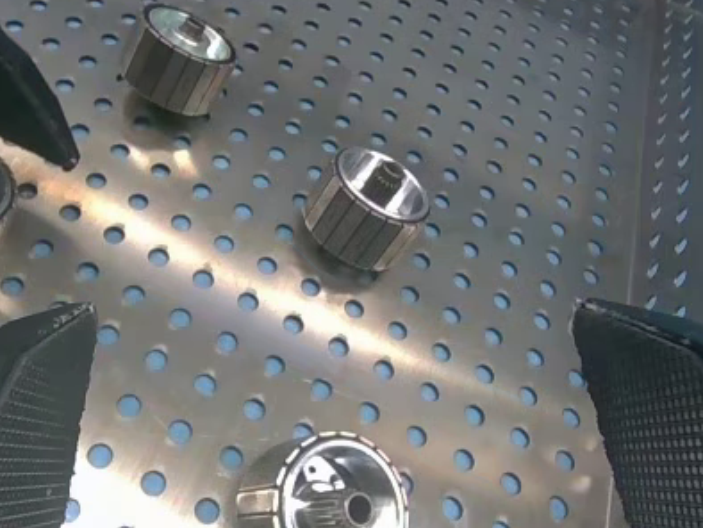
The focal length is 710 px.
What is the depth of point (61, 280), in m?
0.204
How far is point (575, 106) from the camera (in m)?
0.325
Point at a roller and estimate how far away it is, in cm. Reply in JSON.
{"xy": [336, 514], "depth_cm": 16.1}
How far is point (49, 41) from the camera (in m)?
0.259
